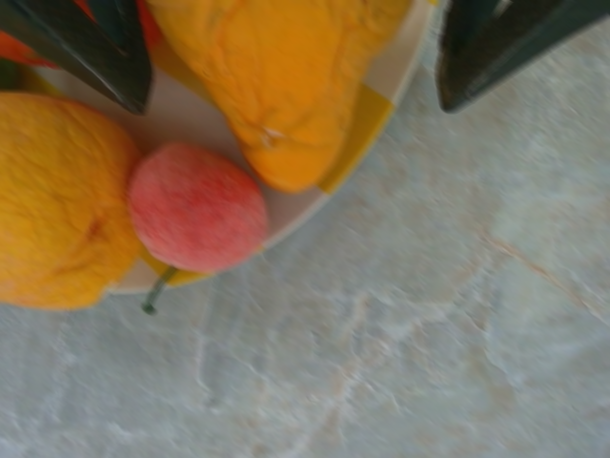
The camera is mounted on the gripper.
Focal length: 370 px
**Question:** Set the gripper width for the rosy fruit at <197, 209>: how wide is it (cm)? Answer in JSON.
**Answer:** {"result_cm": 3.6}

